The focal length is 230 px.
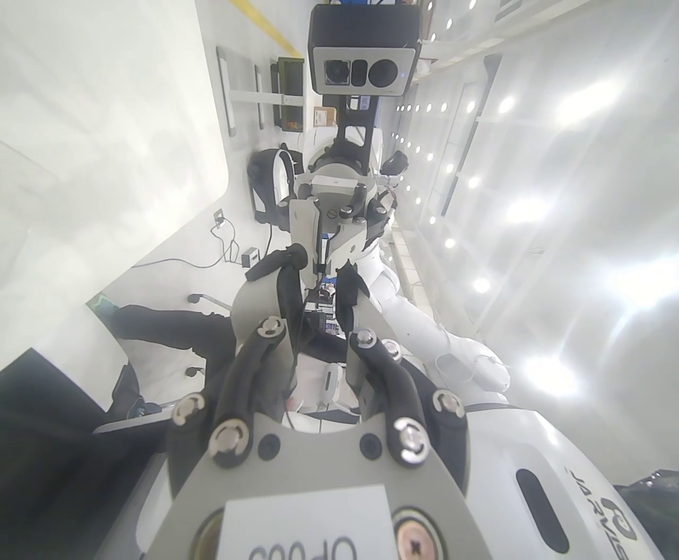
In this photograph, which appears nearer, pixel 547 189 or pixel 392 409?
pixel 392 409

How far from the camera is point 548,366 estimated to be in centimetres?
317.6

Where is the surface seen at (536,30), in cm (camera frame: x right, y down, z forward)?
(325.1, -384.7, 366.8)

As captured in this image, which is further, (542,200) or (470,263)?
(470,263)

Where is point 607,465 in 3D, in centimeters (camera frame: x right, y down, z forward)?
(300.1, 200.1, 252.7)

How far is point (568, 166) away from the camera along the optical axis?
3.130 meters

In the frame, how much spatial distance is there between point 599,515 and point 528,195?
15.216ft

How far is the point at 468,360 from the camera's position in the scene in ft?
1.594

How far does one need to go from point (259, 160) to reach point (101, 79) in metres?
2.116

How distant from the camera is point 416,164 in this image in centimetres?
623.6

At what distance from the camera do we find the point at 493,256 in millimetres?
4174

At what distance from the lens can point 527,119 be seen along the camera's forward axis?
3.718 metres

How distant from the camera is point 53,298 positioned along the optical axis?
222 millimetres

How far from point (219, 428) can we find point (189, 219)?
1.399 ft

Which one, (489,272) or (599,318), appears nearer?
(599,318)

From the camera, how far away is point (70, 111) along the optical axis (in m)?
0.222

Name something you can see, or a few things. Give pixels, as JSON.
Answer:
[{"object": "zip tie", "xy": [298, 339]}]

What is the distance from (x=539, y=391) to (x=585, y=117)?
3614 mm
